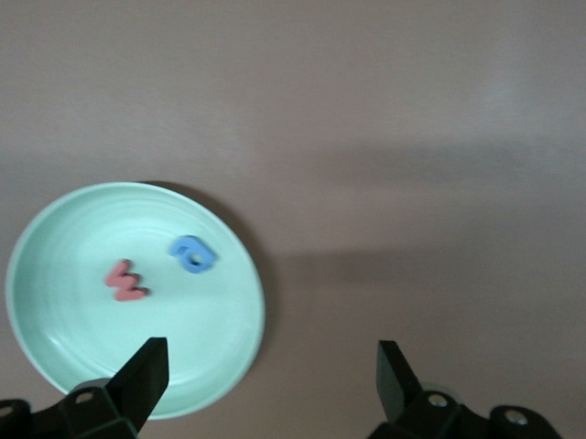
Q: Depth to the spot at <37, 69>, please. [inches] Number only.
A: 10.6
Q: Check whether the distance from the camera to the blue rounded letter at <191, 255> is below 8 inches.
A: Nope
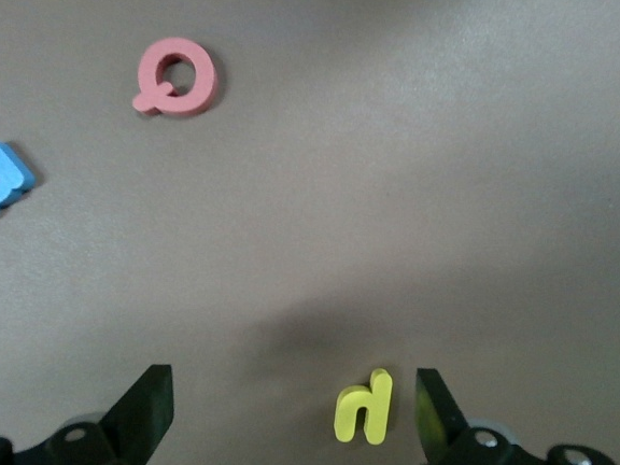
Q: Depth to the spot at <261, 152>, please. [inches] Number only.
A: 7.4
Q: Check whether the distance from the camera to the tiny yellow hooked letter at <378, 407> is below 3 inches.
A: Nope
